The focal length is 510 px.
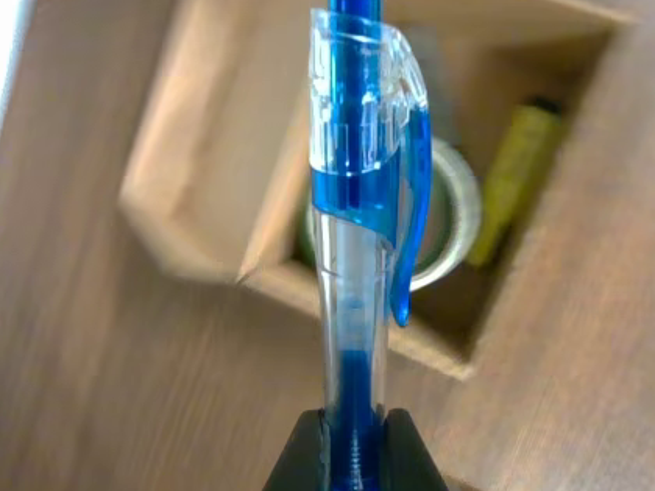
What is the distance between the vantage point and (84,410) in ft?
1.441

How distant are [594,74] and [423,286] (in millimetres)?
178

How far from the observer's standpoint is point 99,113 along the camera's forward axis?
41.3 centimetres

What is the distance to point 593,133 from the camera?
31.9 centimetres

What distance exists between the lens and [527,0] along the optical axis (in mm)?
277

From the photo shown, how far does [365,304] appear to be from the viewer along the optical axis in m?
0.082

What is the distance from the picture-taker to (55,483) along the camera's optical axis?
1.488ft

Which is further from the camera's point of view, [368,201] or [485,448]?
[485,448]

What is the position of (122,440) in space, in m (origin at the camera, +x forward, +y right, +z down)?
(0.432, -0.171, 0.164)

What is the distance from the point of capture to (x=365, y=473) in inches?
3.32

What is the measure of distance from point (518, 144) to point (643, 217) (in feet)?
0.308

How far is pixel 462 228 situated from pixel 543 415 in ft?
0.473

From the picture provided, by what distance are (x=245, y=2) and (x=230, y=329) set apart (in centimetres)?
24.3

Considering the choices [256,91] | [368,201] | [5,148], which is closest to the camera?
[368,201]

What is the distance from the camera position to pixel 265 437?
1.301ft

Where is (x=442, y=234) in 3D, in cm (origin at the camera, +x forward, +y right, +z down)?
(33.5, 7.7, -0.7)

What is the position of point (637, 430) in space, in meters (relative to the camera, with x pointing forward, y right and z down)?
(0.324, 0.211, 0.126)

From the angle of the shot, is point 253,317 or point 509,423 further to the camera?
point 253,317

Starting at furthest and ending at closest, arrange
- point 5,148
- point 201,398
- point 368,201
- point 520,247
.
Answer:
1. point 5,148
2. point 201,398
3. point 520,247
4. point 368,201

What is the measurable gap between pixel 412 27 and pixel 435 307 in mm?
194

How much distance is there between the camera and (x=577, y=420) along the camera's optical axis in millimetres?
334

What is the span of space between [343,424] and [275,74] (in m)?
0.328

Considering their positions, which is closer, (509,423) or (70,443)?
(509,423)
